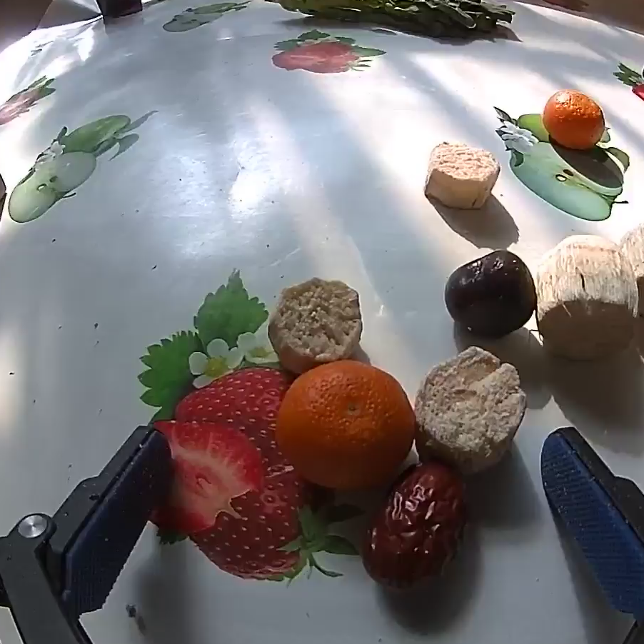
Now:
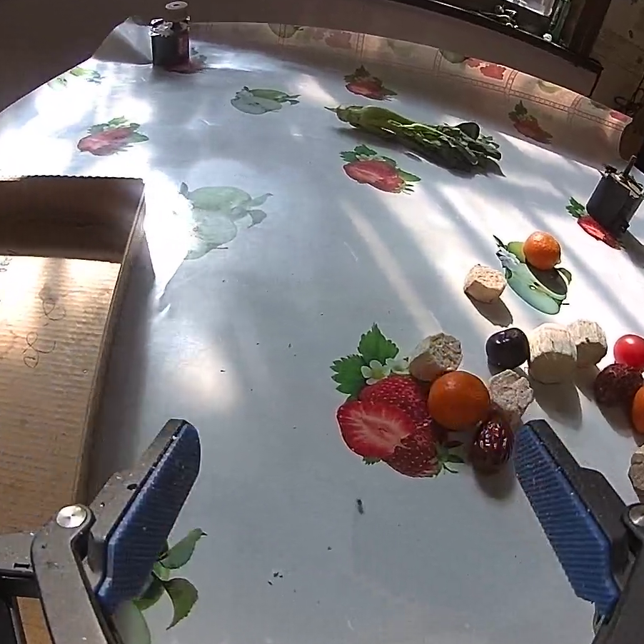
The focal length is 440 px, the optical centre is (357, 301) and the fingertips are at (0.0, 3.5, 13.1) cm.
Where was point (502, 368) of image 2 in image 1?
[470, 341]
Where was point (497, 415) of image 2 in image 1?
[434, 461]
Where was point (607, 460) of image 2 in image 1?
out of view
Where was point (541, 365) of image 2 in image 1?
[561, 327]
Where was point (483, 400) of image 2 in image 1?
[385, 431]
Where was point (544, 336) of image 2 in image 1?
[565, 265]
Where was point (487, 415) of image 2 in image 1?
[405, 462]
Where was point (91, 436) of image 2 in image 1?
out of view
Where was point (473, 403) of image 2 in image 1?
[358, 438]
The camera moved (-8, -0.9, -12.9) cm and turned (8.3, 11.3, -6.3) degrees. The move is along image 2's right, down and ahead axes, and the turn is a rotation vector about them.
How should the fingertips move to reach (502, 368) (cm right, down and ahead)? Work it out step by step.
In image 1: (470, 341)
Lens distortion: small
Without the rotation = (470, 341) rotated by (-8.3, -11.3, 6.3) degrees = (374, 412)
Shift in x = 374 - 502 = -128 px
Pixels from centre = 374 - 357 = 17 px
Depth = (focal length × move right - pixels from centre × move ahead) / shift = (440 × (-8) - 17 × (-12.9)) / (-128) = (-3520 - (-219.3)) / (-128) = -3300.7 / (-128) = 25.8 cm
Right of the camera ≈ 8.9 cm
Down from the camera ≈ 4.1 cm
From the fingertips = (right, down, depth) - fingertips = (8.9, 4.1, 25.8) - (0.0, 3.5, 13.1) = (8.9, 0.6, 12.7) cm
Would the fingertips close on that exact spot? no
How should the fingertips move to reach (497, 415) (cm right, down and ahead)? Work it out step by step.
In image 1: (434, 461)
Lens distortion: small
Without the rotation = (434, 461) rotated by (-8.3, -11.3, 6.3) degrees = (326, 539)
Shift in x = 326 - 497 = -171 px
Pixels from centre = 326 - 357 = -31 px
Depth = (focal length × move right - pixels from centre × move ahead) / shift = (440 × (-8) - (-31) × (-12.9)) / (-171) = (-3520 - 399.9) / (-171) = -3919.9 / (-171) = 22.9 cm
Right of the camera ≈ 7.8 cm
Down from the camera ≈ 6.3 cm
From the fingertips = (right, down, depth) - fingertips = (7.8, 6.3, 22.9) - (0.0, 3.5, 13.1) = (7.8, 2.8, 9.8) cm
Would the fingertips close on that exact spot? no
